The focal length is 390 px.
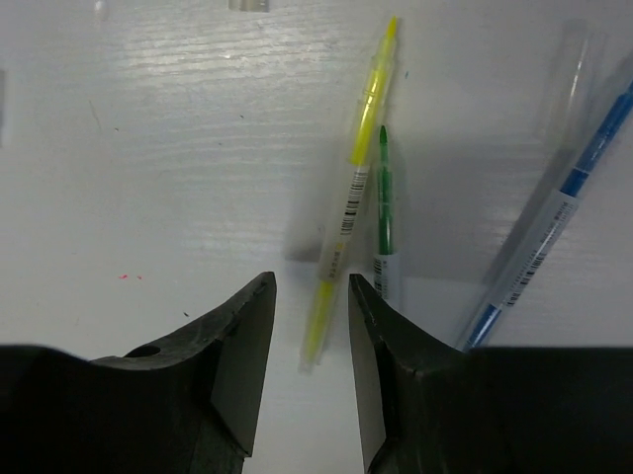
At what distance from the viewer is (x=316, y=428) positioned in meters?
0.200

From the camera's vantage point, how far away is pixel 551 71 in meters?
0.119

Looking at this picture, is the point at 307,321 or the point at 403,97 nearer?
the point at 403,97

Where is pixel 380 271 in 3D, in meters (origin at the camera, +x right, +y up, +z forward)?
(0.021, -0.014, 0.149)

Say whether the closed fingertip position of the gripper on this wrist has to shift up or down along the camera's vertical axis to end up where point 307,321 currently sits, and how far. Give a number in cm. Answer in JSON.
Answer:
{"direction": "down", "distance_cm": 2.0}

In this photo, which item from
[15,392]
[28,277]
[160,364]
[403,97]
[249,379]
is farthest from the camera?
[28,277]

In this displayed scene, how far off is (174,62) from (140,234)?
0.073m

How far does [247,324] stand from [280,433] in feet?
0.426

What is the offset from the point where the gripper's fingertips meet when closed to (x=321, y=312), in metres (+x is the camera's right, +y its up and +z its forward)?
(0.004, -0.015, 0.019)

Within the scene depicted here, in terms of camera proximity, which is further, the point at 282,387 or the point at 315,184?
the point at 282,387

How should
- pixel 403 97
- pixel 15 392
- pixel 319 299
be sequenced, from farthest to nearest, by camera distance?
pixel 319 299
pixel 403 97
pixel 15 392

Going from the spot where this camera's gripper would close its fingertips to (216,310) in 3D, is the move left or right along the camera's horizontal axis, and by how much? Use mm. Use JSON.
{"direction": "left", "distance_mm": 23}

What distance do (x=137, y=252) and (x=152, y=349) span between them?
107mm

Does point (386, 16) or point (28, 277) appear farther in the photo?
point (28, 277)

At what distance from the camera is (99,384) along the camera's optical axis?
43 millimetres

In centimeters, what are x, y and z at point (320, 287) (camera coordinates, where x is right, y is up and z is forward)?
(-0.2, -2.2, 16.3)

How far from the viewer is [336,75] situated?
0.129 meters

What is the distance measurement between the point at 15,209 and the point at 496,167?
202 millimetres

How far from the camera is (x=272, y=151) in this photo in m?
0.143

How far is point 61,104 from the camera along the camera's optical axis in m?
0.148

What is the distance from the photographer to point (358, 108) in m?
0.132

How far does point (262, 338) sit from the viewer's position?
0.417 ft

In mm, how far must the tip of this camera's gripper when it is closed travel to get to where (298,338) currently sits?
40

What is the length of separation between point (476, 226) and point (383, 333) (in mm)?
74

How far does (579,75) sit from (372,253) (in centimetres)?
8.9

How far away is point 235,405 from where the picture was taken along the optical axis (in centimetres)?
9.3

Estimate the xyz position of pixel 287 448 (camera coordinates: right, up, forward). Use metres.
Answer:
(-0.021, -0.117, 0.210)
